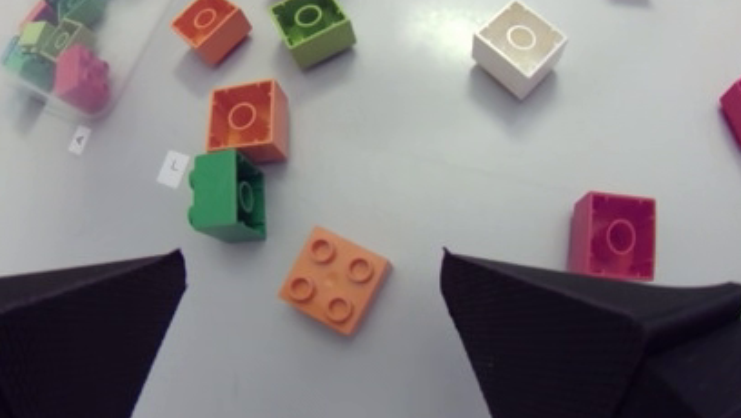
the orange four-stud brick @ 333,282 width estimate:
0.032 metres
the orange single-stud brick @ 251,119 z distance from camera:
0.187 metres
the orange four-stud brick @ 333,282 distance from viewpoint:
0.145 metres
